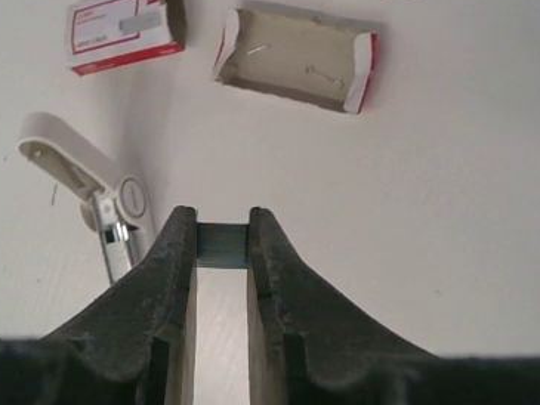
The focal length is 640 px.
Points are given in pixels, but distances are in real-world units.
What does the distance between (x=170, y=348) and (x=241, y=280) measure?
9.47 inches

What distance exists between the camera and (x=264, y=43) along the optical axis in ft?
1.005

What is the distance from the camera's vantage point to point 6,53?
37.5cm

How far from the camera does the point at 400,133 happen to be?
28.3cm

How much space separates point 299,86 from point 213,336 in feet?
0.425

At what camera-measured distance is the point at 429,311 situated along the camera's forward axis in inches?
11.00

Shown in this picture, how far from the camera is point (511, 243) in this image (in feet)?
0.873

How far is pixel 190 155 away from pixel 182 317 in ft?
0.788

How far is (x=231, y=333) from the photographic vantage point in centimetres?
31.7

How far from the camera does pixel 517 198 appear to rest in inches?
10.42

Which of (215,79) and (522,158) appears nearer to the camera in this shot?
(522,158)

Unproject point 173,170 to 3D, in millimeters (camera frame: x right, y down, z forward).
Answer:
(-50, -17, 328)

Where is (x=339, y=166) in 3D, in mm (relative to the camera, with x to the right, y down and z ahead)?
(31, -17, 293)

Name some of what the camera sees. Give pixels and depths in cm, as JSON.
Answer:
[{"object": "open cardboard tray", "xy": [298, 58], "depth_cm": 30.0}, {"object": "staples", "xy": [222, 243], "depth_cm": 14.4}, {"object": "red-and-white box", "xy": [125, 27], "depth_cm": 31.9}]

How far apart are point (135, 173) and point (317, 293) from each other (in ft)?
0.841

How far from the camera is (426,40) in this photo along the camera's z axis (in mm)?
277

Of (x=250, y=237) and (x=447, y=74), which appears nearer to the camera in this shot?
(x=250, y=237)

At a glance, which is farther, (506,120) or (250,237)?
(506,120)
